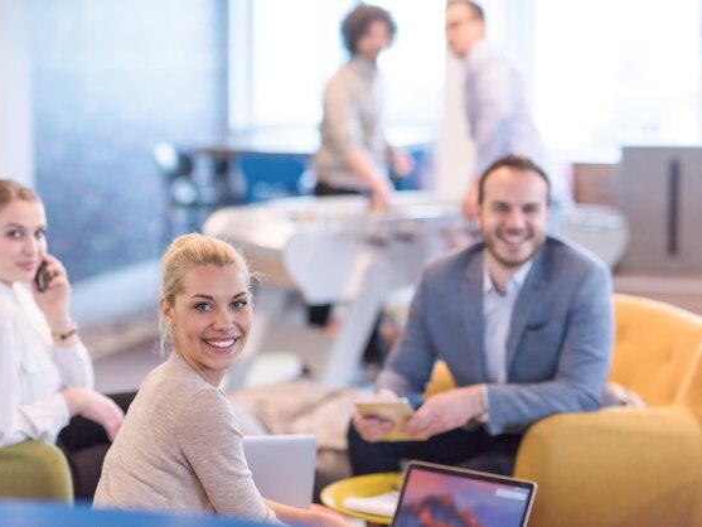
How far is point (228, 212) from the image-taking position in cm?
577

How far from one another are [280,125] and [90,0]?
9.57 ft

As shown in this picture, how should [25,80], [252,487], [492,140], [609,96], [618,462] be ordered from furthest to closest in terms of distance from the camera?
[609,96] > [25,80] > [492,140] > [618,462] > [252,487]

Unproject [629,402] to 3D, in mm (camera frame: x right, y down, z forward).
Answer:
(678, 339, 3509)

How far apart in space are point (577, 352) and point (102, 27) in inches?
236

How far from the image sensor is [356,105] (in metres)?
5.96

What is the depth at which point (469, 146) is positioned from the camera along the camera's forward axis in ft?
22.2

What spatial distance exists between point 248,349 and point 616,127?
4360mm

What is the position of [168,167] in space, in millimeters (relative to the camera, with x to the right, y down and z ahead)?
(-1124, -593, 8857)

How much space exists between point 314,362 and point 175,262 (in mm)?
3494

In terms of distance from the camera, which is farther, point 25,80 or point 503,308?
point 25,80

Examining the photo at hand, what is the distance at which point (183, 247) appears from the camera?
244 centimetres

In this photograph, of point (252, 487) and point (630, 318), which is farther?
point (630, 318)

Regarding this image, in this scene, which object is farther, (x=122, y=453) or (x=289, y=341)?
(x=289, y=341)

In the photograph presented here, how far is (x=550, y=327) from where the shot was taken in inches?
135

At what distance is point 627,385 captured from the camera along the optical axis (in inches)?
146

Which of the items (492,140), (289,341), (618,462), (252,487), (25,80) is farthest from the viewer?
(25,80)

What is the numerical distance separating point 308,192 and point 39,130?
207cm

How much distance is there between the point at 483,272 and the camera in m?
3.56

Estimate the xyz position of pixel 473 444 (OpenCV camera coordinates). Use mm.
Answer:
(298, 441, 3516)

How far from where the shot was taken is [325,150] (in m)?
6.10

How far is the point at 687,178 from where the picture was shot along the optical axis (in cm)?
609

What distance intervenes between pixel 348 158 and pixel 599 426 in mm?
2806
